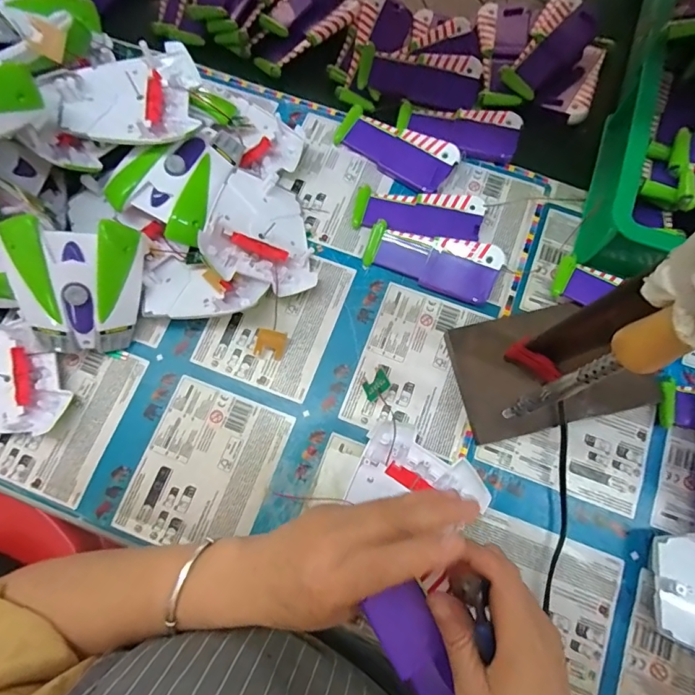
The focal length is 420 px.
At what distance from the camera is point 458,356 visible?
1.187 ft

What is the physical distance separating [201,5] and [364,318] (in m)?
0.377

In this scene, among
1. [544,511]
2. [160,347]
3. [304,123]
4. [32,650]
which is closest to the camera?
[32,650]

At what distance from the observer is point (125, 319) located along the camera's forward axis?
363 millimetres

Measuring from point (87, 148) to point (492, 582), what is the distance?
44.9 centimetres

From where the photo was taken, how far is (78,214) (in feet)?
1.265

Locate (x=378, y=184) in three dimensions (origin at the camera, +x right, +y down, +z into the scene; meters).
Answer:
(0.031, -0.160, 0.414)

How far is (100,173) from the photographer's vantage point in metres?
0.372

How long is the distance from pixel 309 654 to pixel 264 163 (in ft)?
1.316

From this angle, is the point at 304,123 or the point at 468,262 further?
the point at 304,123

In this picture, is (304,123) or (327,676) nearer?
(327,676)

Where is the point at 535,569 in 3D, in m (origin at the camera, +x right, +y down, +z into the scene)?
(0.150, 0.177, 0.330)

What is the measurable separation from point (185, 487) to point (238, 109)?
35.5 centimetres

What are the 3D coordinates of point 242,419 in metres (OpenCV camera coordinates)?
(-0.091, 0.063, 0.365)

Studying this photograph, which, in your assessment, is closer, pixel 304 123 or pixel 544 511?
pixel 544 511

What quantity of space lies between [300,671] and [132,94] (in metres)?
0.448

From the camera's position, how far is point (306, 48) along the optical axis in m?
0.447

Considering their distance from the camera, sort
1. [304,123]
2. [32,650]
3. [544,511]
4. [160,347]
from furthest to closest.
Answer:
[304,123]
[160,347]
[544,511]
[32,650]

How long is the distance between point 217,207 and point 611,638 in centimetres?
46.0

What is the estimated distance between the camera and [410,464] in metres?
0.336

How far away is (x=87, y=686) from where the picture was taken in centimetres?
22.1

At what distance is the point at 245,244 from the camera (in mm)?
357

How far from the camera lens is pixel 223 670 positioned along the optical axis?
23.2cm
